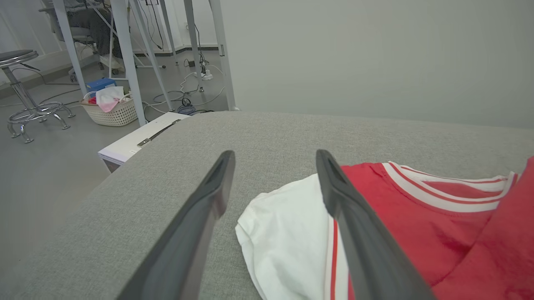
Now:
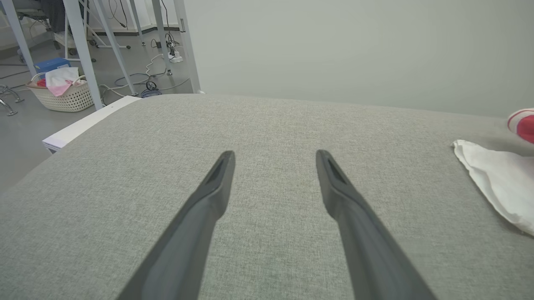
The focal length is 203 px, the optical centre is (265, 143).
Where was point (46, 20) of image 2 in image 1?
[93, 44]
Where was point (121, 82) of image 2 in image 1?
[159, 99]
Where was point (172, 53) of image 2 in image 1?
[204, 71]
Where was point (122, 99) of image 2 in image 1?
[165, 116]
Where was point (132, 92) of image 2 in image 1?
[170, 108]
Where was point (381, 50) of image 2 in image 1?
[409, 66]
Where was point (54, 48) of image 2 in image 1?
[99, 68]
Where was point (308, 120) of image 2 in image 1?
[343, 135]
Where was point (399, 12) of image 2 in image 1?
[426, 31]
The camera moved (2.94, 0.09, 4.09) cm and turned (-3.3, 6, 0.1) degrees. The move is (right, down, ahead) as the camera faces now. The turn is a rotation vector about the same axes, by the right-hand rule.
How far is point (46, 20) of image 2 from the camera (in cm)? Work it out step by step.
Same point in image 1: (93, 44)
Lens distortion: too large to triangulate
Estimated depth: about 166.5 cm
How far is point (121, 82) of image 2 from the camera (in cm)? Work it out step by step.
Same point in image 1: (159, 99)
Lens distortion: small
With the camera's turn undone = (159, 99) rotated by (3.3, -6, -0.1) degrees = (128, 84)
Disparity in x = 128 - 121 = 7 px, too small to triangulate
Estimated depth: about 135.5 cm
